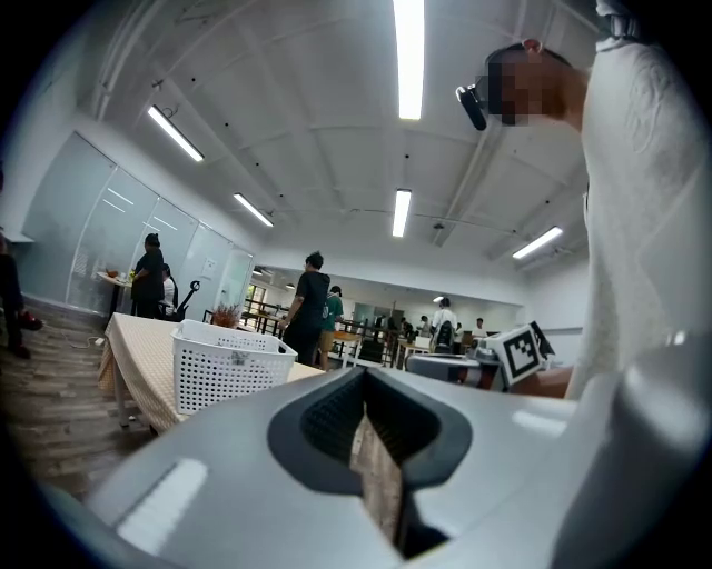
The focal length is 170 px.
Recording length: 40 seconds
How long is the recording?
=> 40 seconds
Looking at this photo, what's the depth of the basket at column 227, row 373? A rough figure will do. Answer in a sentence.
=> Relative to the camera, the basket at column 227, row 373 sits at a depth of 1 foot.
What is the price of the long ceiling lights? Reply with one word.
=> Unknown
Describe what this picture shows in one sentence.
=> A wide-angle view past a grey gripper shows a large room with a white basket on a cloth-covered table, several people standing around, and long lights on the ceiling.
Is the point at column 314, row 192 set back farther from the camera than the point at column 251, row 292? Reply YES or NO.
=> NO.
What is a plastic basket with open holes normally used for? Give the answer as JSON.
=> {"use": "holding and carrying items"}
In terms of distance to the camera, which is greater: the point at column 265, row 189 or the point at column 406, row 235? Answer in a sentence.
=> Of the point at column 265, row 189 and the point at column 406, row 235, the one sitting further away is the point at column 406, row 235.
